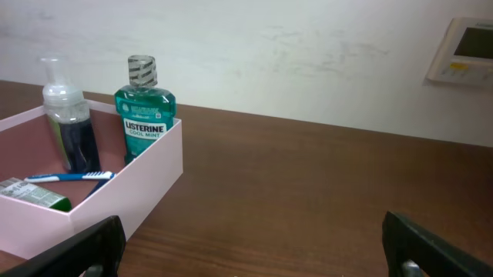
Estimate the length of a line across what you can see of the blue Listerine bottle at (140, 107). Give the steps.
Actual span ≈ 7.5 cm
Edge pixels: (118, 111), (175, 102)
Apparent span = √((175 - 118)² + (111 - 102)²) = 58 px
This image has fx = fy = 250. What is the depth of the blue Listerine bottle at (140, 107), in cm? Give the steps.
Depth = focal length × actual span / apparent span = 250 × 7.5 / 58 = 32.3 cm
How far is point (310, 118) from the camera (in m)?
0.622
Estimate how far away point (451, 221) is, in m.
0.355
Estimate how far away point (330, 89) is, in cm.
58.1
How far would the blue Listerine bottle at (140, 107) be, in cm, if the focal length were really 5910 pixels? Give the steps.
Depth = focal length × actual span / apparent span = 5910 × 7.5 / 58 = 764.2 cm
